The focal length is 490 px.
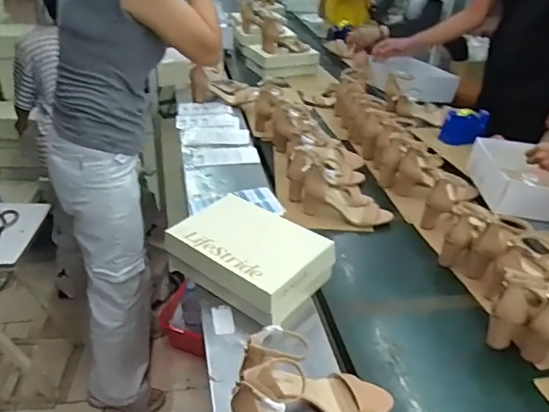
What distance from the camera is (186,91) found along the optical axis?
80.21 inches

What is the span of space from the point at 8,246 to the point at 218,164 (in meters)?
0.670

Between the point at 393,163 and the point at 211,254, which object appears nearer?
the point at 211,254

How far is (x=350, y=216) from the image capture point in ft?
4.385

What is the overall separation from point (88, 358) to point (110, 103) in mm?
988

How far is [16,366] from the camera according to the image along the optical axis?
5.487 ft

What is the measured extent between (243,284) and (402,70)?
1.538 m

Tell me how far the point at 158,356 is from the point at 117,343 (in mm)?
439

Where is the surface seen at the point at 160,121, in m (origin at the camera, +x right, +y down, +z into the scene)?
(-0.544, -0.402, 2.309)

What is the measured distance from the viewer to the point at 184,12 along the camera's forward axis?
3.759 ft

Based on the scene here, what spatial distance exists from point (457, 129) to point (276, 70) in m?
1.018

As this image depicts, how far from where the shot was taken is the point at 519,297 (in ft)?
3.111

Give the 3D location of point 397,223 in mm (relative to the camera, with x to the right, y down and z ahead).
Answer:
(334, 49, 1349)

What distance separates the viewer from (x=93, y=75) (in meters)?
1.129

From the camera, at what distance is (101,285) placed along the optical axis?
1.391m

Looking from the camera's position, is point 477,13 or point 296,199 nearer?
point 296,199

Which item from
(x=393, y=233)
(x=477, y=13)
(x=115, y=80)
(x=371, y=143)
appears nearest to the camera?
(x=115, y=80)

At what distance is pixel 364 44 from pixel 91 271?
4.837 ft

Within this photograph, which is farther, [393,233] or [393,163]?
[393,163]

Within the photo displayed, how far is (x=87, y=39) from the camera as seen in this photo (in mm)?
1133

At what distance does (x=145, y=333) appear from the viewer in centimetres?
162.6

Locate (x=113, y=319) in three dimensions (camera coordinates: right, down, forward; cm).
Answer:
(-48.2, 34.2, 143.8)

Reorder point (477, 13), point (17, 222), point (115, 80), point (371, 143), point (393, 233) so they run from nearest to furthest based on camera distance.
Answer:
point (115, 80) → point (393, 233) → point (17, 222) → point (371, 143) → point (477, 13)
